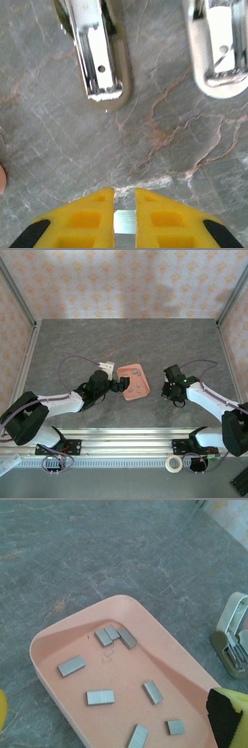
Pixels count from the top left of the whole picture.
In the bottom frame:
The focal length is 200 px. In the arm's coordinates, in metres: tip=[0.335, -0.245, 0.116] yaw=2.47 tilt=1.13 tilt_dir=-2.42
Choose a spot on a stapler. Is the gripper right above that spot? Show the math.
Stapler: pixel (243, 639)
Going straight down, the gripper lands at: (66, 735)
Error right in the image ≈ 0.249 m
Error up in the image ≈ 0.137 m
Image right, in the arm's axes = (cos(yaw), sin(yaw)) = (cos(2.47), sin(2.47)) = (-0.783, 0.622)
Image up, in the arm's axes = (-sin(yaw), cos(yaw)) = (-0.622, -0.783)
Move = error right * image right + error up * image up = 0.249 * (-0.783, 0.622) + 0.137 * (-0.622, -0.783) = (-0.280, 0.048) m
Goal = tip + move = (0.335, -0.245) + (-0.280, 0.048) = (0.055, -0.197) m
Length of the move = sqrt((-0.280)^2 + 0.048^2) = 0.284 m
Lined up (within 0.02 m)? 0.284 >= 0.02, so no
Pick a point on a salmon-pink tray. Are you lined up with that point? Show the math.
Salmon-pink tray: pixel (51, 642)
Going straight down, the gripper lands at: (66, 735)
Error right in the image ≈ -0.026 m
Error up in the image ≈ 0.074 m
Image right, in the arm's axes = (cos(yaw), sin(yaw)) = (cos(2.47), sin(2.47)) = (-0.783, 0.622)
Image up, in the arm's axes = (-sin(yaw), cos(yaw)) = (-0.622, -0.783)
Move = error right * image right + error up * image up = -0.026 * (-0.783, 0.622) + 0.074 * (-0.622, -0.783) = (-0.026, -0.074) m
Goal = tip + move = (0.335, -0.245) + (-0.026, -0.074) = (0.309, -0.319) m
Length of the move = sqrt((-0.026)^2 + (-0.074)^2) = 0.078 m
Lined up (within 0.02 m)? 0.078 >= 0.02, so no
